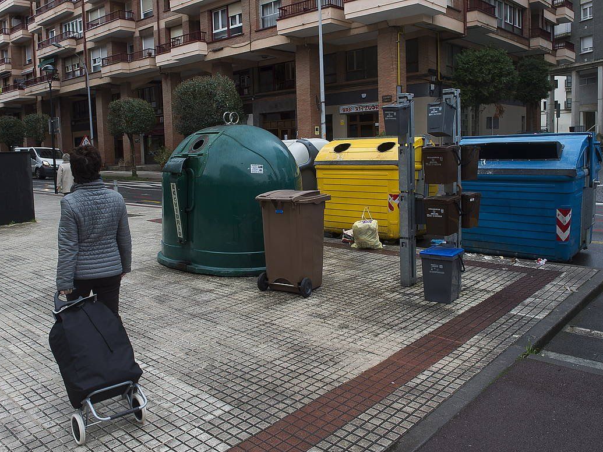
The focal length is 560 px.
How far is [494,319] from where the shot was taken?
6036mm

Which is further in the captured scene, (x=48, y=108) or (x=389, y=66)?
(x=48, y=108)

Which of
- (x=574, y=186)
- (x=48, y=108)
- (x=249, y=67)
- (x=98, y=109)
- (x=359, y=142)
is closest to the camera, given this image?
(x=574, y=186)

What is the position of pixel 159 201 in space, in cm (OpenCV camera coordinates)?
(-514, -88, 2035)

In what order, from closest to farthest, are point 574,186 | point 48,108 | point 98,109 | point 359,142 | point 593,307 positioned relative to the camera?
point 593,307 < point 574,186 < point 359,142 < point 98,109 < point 48,108

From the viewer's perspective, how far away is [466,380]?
4574 mm

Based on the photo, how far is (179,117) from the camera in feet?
107

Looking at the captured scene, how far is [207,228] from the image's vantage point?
7.91 m

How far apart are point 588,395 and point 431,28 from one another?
91.5 feet

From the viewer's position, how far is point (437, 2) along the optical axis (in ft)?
88.1

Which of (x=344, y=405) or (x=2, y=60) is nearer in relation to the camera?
(x=344, y=405)

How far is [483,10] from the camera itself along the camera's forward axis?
3073 centimetres

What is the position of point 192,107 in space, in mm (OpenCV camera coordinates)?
(-6074, -6609, 31231)

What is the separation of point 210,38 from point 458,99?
104ft

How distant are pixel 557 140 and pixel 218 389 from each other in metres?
6.58

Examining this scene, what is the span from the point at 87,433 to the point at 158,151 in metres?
34.7

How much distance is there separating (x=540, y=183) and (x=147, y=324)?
593cm

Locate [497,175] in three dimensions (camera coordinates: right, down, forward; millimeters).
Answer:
(3067, -788, 8783)

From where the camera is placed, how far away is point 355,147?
10.9 m

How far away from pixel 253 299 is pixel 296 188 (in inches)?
84.9

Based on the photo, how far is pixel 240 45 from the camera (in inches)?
1339

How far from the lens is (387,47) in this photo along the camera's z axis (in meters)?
28.3

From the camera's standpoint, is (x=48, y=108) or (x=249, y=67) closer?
(x=249, y=67)
